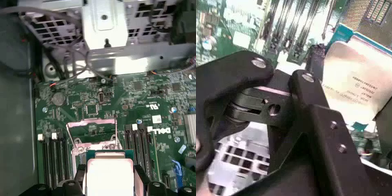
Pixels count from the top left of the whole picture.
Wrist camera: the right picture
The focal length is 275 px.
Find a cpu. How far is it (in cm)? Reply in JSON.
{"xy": [353, 74], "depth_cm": 14.5}
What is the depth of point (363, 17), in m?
0.223
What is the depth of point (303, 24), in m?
0.229
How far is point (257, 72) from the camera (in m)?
0.100
